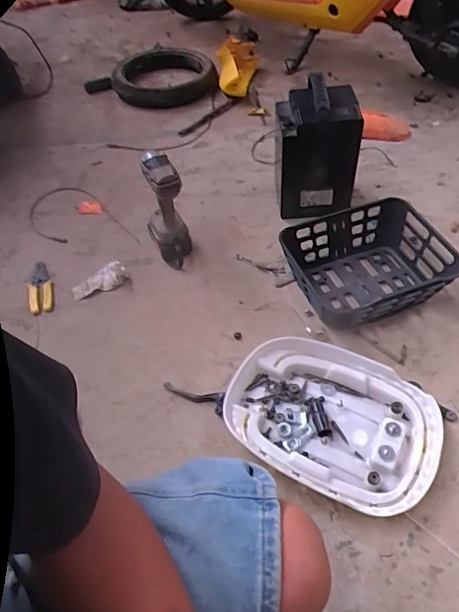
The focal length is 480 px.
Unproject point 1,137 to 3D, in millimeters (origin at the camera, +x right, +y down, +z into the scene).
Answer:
(-733, -541, 1552)

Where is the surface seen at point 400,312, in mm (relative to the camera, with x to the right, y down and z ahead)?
(368, 14, 1038)

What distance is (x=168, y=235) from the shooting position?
1.091 meters

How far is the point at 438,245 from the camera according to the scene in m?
1.058

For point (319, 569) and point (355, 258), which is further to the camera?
point (355, 258)

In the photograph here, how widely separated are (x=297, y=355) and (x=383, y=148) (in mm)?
777

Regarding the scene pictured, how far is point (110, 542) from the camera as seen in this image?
0.362 meters

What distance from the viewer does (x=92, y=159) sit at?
134.4 cm

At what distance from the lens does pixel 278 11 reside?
150.4cm

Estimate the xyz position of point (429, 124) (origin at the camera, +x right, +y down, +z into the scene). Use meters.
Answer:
(0.623, -0.566, 1.507)

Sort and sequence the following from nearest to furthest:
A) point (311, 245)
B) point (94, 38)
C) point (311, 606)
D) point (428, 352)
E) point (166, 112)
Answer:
1. point (311, 606)
2. point (428, 352)
3. point (311, 245)
4. point (166, 112)
5. point (94, 38)

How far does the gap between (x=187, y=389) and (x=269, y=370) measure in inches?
6.40

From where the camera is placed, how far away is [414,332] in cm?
100.0

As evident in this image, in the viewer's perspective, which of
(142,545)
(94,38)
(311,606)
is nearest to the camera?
(142,545)

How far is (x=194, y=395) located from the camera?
91.6 centimetres

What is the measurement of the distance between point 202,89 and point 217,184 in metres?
0.417

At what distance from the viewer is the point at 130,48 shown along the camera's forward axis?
5.507ft

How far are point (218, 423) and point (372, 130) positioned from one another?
1001 mm

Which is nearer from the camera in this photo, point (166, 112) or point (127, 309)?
point (127, 309)

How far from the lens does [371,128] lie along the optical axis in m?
1.414

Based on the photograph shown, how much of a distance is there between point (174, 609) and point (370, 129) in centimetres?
136.8

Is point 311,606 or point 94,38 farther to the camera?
point 94,38

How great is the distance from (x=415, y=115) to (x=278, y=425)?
1.166 meters
